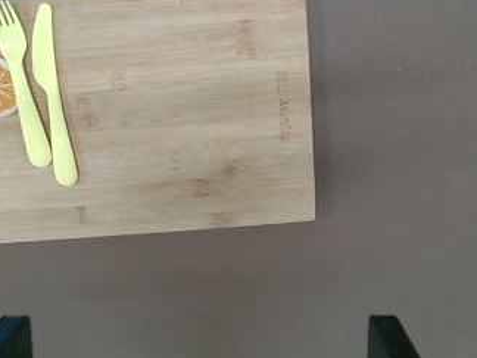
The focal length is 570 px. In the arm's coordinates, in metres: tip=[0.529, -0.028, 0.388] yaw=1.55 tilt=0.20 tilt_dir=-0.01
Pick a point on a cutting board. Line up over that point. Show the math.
Cutting board: at (184, 80)
Where the gripper would land: (224, 64)
Offset right in the picture ≈ -0.038 m
Offset up in the picture ≈ -0.014 m
Picture right, in the arm's axes = (cos(yaw), sin(yaw)) = (cos(1.55), sin(1.55)) = (0.021, 1.000)
Picture up, in the arm's axes = (-sin(yaw), cos(yaw)) = (-1.000, 0.021)
Move = offset right × picture right + offset up × picture up = -0.038 × (0.021, 1.000) + (-0.014) × (-1.000, 0.021) = (0.013, -0.038) m
Goal = tip + move = (0.529, -0.028) + (0.013, -0.038) = (0.542, -0.066) m
Length of the move = √(0.013² + (-0.038)²) = 0.040 m
Lined up already (within 0.02 m)? 0.040 ≥ 0.02, so no
